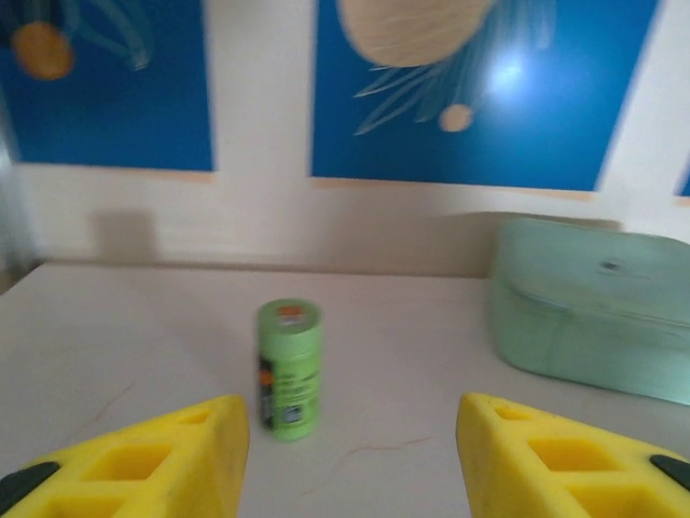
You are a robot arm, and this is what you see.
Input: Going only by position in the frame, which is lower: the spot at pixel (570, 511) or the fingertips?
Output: the spot at pixel (570, 511)
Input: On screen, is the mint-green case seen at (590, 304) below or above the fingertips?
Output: above
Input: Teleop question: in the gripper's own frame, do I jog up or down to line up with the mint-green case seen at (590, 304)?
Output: down
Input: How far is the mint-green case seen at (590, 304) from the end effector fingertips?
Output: 382 mm
